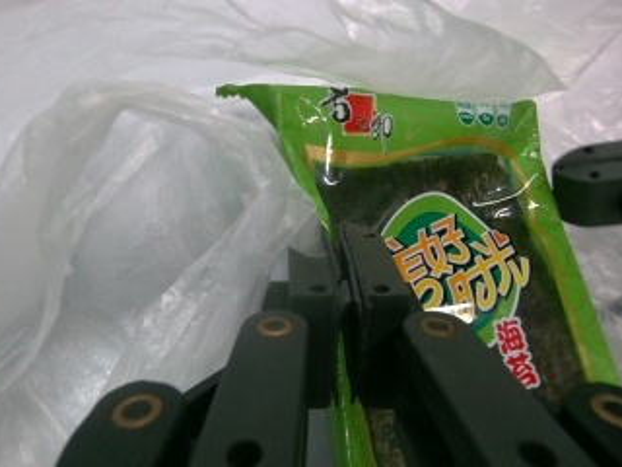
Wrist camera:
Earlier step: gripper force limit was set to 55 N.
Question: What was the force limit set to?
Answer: The gripper force limit was set to 55 N.

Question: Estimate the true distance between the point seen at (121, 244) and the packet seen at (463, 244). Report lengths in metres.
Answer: 0.098 m.

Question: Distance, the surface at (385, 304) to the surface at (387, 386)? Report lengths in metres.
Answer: 0.016 m.

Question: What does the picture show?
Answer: A robot gripper reaches over a shiny green packet with a dark window and Chinese lettering, with crumpled translucent plastic around it on a pale surface.

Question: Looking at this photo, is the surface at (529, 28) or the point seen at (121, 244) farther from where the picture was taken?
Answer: The surface at (529, 28).

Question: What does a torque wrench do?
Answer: It tightens a fastener to a chosen torque.

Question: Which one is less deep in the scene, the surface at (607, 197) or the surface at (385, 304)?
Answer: The surface at (385, 304).

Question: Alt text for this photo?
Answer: Black gripper fingers over a green snack packet surrounded by clear plastic.

